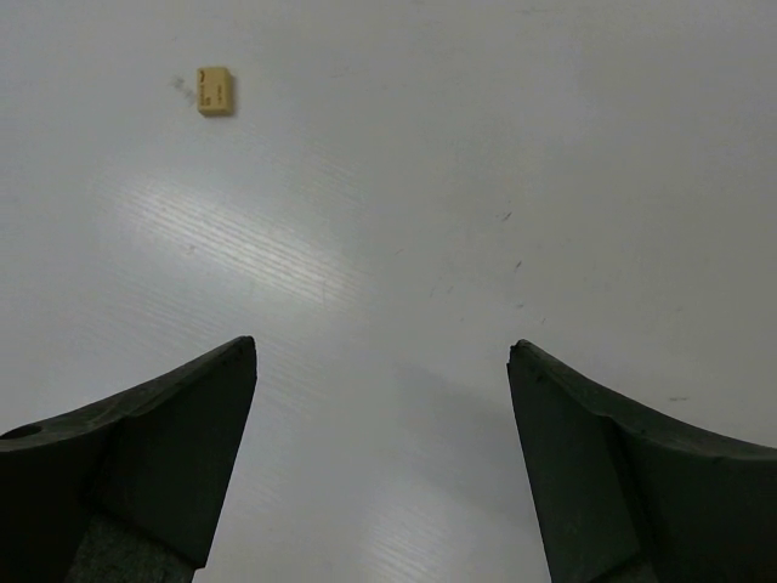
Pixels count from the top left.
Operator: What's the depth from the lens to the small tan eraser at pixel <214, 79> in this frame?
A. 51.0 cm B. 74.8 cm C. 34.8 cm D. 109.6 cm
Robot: C
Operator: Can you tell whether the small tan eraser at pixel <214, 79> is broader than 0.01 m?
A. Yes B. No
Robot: A
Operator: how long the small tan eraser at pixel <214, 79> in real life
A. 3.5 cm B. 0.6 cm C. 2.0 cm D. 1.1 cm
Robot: A
